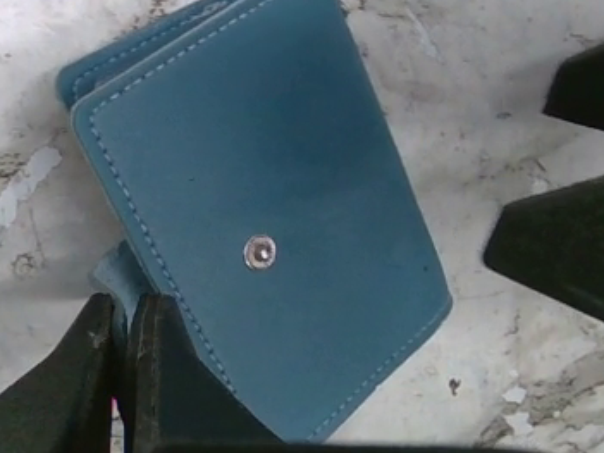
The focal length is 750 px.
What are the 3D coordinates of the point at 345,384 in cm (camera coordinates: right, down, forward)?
(1.0, 3.9, 19.1)

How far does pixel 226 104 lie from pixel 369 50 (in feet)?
0.20

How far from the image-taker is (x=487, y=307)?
0.24m

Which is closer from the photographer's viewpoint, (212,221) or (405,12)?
(212,221)

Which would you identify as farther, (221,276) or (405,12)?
(405,12)

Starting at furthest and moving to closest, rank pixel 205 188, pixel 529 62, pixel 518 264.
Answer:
1. pixel 529 62
2. pixel 205 188
3. pixel 518 264

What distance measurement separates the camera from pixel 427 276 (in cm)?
20.5

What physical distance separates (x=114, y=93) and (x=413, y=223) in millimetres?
89

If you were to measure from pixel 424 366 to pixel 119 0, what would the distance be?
0.461 ft

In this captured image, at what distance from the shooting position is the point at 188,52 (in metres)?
0.15

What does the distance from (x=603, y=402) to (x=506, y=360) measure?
4.7 cm

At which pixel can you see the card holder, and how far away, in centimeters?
[255, 209], 16.9 centimeters

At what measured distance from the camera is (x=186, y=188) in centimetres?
15.7

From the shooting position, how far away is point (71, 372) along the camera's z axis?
96mm

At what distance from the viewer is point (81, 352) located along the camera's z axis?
104 mm

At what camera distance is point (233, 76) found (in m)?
0.16

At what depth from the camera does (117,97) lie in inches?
5.70

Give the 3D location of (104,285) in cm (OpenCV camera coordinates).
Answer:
(-4.9, 1.4, 18.0)
